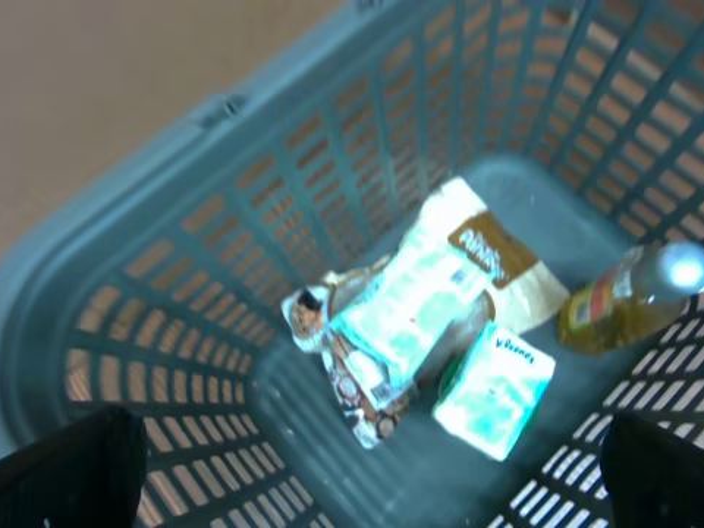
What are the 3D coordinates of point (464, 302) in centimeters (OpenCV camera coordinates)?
(9.1, 3.1, 38.4)

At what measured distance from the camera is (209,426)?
33.3cm

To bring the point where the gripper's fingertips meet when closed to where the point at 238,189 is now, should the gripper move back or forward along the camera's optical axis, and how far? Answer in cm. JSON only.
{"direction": "forward", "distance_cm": 17.2}

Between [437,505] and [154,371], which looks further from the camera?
[437,505]

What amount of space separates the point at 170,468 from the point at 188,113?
0.184m

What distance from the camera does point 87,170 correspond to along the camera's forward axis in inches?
13.92

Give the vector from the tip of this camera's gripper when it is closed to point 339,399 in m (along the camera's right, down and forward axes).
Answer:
(-0.011, 0.078, 0.297)

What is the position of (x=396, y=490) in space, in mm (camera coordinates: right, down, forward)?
(37, 188, 392)

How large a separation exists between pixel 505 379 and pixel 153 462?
0.211 m

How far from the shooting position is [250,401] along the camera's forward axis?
41.5 cm

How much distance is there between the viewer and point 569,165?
1.407 feet

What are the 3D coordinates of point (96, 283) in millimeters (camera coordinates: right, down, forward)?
(-126, 10, 237)

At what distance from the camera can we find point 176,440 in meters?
0.283

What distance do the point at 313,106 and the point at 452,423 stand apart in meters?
0.208

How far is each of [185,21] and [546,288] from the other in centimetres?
36.0

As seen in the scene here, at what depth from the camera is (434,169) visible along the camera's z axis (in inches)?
16.71

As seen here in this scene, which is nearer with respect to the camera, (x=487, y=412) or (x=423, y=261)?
(x=487, y=412)

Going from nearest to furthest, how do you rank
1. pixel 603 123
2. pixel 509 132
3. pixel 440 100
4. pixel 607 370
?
pixel 440 100, pixel 603 123, pixel 607 370, pixel 509 132

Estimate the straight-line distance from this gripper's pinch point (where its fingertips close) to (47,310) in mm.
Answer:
189

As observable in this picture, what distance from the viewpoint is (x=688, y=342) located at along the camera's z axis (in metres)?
0.344

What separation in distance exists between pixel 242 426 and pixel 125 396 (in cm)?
13.2

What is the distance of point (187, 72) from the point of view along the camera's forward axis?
36.0 cm

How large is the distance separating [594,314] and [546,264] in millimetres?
106

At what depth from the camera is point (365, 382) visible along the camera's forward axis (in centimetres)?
38.8

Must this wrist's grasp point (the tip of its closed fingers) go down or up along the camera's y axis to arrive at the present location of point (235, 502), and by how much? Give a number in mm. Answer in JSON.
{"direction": "down", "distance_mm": 109}

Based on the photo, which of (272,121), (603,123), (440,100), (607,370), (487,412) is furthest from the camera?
(607,370)

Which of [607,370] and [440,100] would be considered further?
[607,370]
